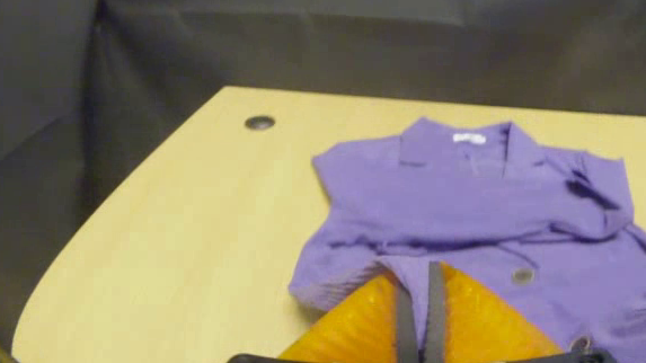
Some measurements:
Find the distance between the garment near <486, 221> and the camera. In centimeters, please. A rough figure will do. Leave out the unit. 39
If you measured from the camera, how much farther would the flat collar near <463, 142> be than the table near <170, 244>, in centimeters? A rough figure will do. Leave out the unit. 16
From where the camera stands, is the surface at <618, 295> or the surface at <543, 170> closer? surface at <618, 295>
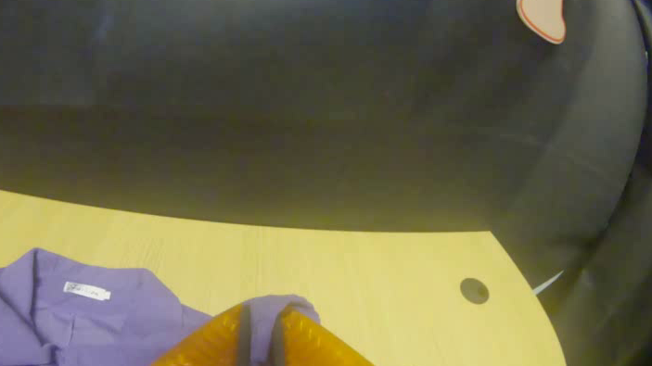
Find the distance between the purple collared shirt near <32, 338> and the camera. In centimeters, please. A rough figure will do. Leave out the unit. 13
